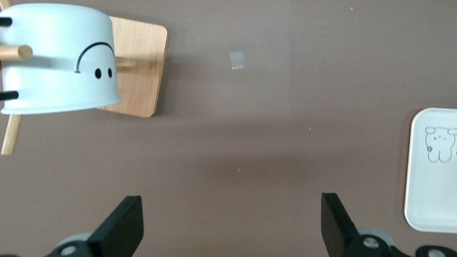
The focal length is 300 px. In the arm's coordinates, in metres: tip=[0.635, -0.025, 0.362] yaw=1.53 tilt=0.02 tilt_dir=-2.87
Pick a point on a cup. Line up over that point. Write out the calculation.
Cup: pixel (59, 59)
Going straight down, the gripper lands at: (249, 108)
Gap right in the image ~ -0.146 m
Gap up in the image ~ 0.081 m
Image right, in the arm's axes = (cos(yaw), sin(yaw)) = (cos(1.53), sin(1.53)) = (0.041, 0.999)
Image up, in the arm's axes = (-sin(yaw), cos(yaw)) = (-0.999, 0.041)
Move = gap right * image right + gap up * image up = -0.146 * (0.041, 0.999) + 0.081 * (-0.999, 0.041) = (-0.087, -0.143) m
Goal = tip + move = (0.635, -0.025) + (-0.087, -0.143) = (0.548, -0.168) m
Length of the move = sqrt((-0.087)**2 + (-0.143)**2) = 0.167 m
Lined up before the move (within 0.02 m)? 0.167 >= 0.02, so no
